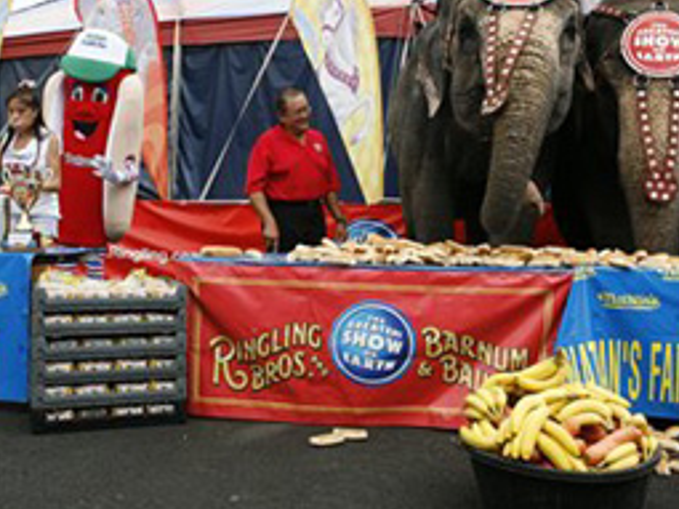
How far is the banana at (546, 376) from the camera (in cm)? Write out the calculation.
Opposite edges: (519, 386), (567, 367)
Real size ≈ 19.1 cm
Size in pixels = √((567 - 519)² + (386 - 367)²) = 52 px
Focal length ≈ 910 px
Distance = focal length · real size / size in pixels = 910 · 19.1 / 52 = 334.2 cm
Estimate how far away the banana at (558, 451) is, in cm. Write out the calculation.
Opposite edges: (537, 437), (587, 470)
Real size ≈ 19.0 cm
Size in pixels = √((587 - 537)² + (470 - 437)²) = 60 px
Distance = focal length · real size / size in pixels = 910 · 19.0 / 60 = 288.2 cm
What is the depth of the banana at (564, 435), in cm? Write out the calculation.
Opposite edges: (544, 422), (581, 454)
Real size ≈ 15.7 cm
Size in pixels = √((581 - 544)² + (454 - 422)²) = 49 px
Distance = focal length · real size / size in pixels = 910 · 15.7 / 49 = 291.6 cm
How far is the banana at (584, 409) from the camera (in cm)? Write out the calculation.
Opposite edges: (556, 415), (612, 413)
Real size ≈ 18.6 cm
Size in pixels = √((612 - 556)² + (415 - 413)²) = 56 px
Distance = focal length · real size / size in pixels = 910 · 18.6 / 56 = 302.2 cm
